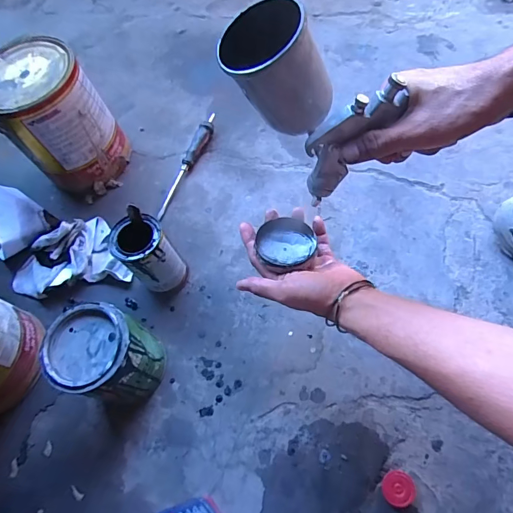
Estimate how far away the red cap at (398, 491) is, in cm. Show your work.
Opposite edges: (398, 469), (398, 508)
Actual span ≈ 4.8 cm
Apparent span = 508 − 469 = 39 px
Focal length ≈ 400 px
Depth = focal length × actual span ÷ apparent span = 400 × 4.8 ÷ 39 = 49.2 cm
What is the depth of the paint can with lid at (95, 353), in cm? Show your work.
Opposite edges: (40, 353), (165, 354)
Actual span ≈ 16.6 cm
Apparent span = √((165 − 40)² + (354 − 353)²) = 125 px
Depth = focal length × actual span ÷ apparent span = 400 × 16.6 ÷ 125 = 53.1 cm
